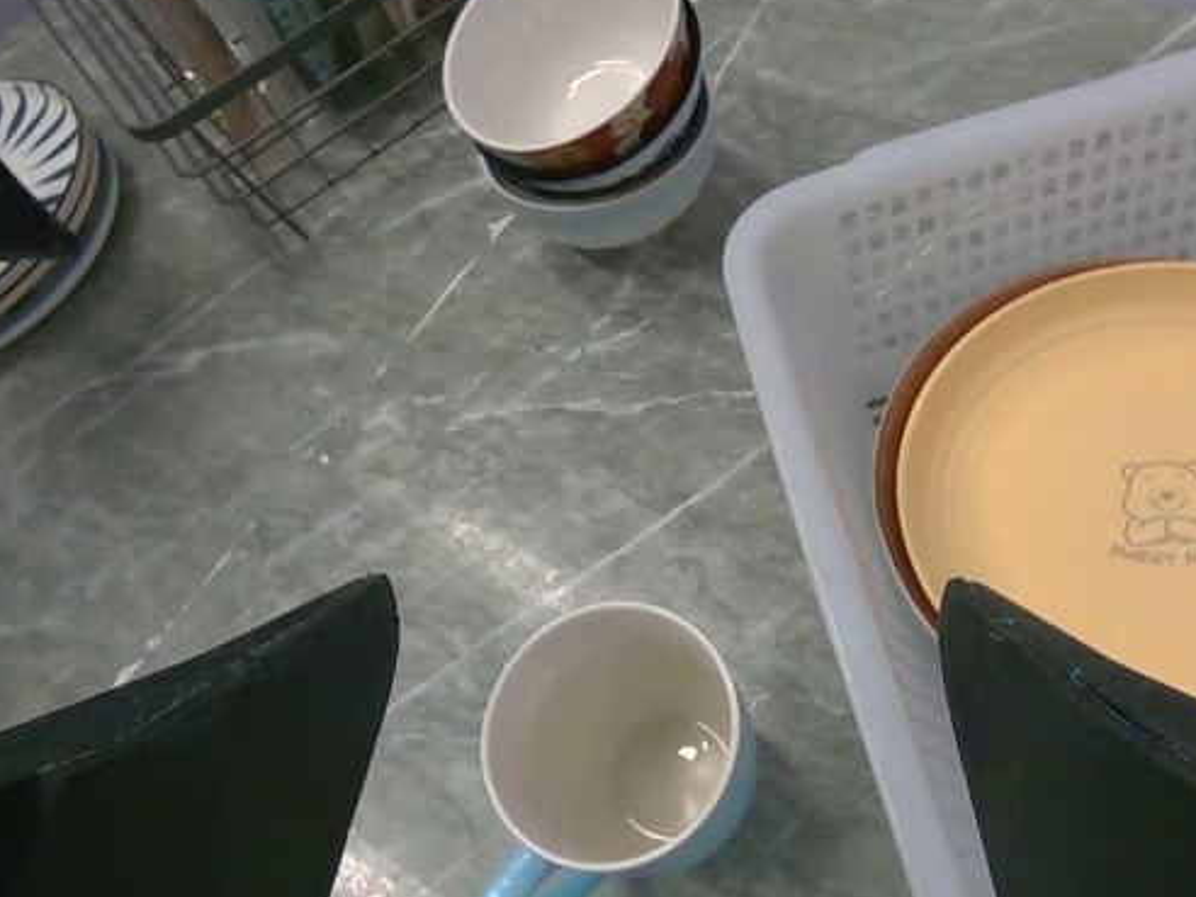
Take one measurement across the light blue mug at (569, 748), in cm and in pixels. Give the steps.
True size ≈ 7.9 cm
Endpoints: (520, 649), (635, 877)
Apparent size = √((635 − 520)² + (877 − 649)²) = 255 px
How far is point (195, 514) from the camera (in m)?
0.489
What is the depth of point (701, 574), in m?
0.421
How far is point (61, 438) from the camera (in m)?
0.529
